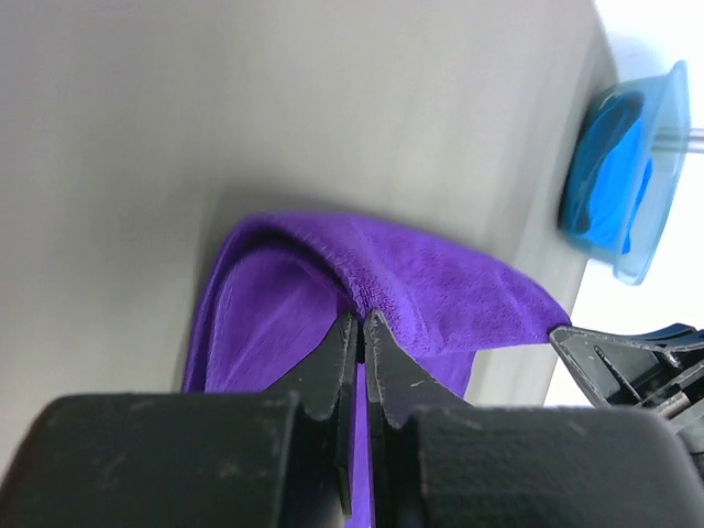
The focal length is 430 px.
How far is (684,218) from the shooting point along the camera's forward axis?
69.4 centimetres

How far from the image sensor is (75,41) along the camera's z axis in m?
0.12

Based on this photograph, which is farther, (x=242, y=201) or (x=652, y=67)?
(x=652, y=67)

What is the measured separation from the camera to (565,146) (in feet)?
1.55

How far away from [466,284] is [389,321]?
122mm

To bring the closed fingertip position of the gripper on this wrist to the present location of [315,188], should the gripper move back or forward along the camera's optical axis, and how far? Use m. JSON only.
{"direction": "forward", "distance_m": 0.053}

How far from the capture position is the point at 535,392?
68.3cm

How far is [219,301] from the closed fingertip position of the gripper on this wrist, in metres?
0.06

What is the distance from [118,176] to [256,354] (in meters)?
0.09

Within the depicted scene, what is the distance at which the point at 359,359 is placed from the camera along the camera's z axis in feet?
0.38

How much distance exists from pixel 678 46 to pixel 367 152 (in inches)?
18.73

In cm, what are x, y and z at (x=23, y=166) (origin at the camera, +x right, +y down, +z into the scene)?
(-9.2, -2.7, 11.7)

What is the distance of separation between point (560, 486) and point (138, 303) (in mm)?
152

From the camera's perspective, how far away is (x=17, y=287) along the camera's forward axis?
122 mm

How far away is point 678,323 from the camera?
36.8cm

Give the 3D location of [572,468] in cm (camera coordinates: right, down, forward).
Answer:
(1.5, 1.5, 3.0)

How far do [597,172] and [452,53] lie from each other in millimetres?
316

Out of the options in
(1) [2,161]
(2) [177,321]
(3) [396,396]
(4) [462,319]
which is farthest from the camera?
(4) [462,319]

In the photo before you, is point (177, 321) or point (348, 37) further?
point (348, 37)

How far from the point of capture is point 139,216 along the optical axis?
143 mm

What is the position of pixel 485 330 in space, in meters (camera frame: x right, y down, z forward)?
(0.082, 0.042, 0.276)

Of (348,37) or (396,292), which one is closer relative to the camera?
(396,292)

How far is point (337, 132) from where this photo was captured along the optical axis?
203 millimetres

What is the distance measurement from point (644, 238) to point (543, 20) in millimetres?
515

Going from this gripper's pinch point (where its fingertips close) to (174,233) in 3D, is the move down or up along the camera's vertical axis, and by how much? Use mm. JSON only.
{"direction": "up", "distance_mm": 30}

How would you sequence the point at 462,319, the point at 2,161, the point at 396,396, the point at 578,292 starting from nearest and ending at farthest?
the point at 396,396
the point at 2,161
the point at 462,319
the point at 578,292

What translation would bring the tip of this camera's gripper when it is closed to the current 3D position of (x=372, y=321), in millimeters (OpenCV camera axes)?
(4, -2, -19)
